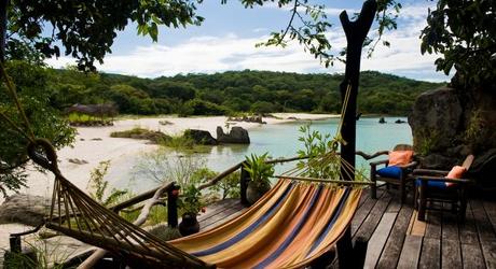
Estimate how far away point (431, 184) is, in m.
4.320
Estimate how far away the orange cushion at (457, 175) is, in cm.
426.8
